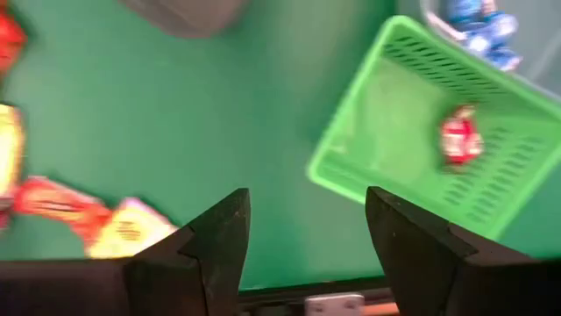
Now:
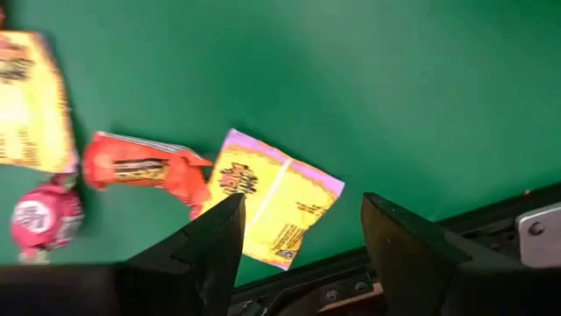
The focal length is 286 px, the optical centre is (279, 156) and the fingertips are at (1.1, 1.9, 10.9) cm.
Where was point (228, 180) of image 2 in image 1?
[119, 229]
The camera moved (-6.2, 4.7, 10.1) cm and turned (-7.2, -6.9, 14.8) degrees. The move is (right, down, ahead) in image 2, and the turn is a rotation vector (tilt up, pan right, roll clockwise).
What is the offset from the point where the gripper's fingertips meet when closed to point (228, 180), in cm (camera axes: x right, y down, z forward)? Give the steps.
Same point in image 1: (119, 229)
Lens distortion: small
With the camera's turn undone = (119, 229) rotated by (7.2, 6.9, -14.8) degrees = (182, 220)
Shift in x = 182 - 228 = -46 px
Pixels from centre = 182 - 279 = -97 px
Depth = (focal length * move right - pixels from centre * move ahead) / shift = (286 * (-6.2) - (-97) * 10.1) / (-46) = (-1773.2 - (-979.7)) / (-46) = -793.5 / (-46) = 17.2 cm
Right of the camera = (x - centre x) * depth / focal length = (228 - 279) * 17.2 / 286 = -3.1 cm
Down from the camera = (y - centre y) * depth / focal length = (180 - 156) * 17.2 / 286 = 1.4 cm
From the fingertips = (right, down, depth) - fingertips = (-3.1, 1.4, 17.2) - (1.1, 1.9, 10.9) = (-4.2, -0.5, 6.3) cm
Is that point where the fingertips would close? no
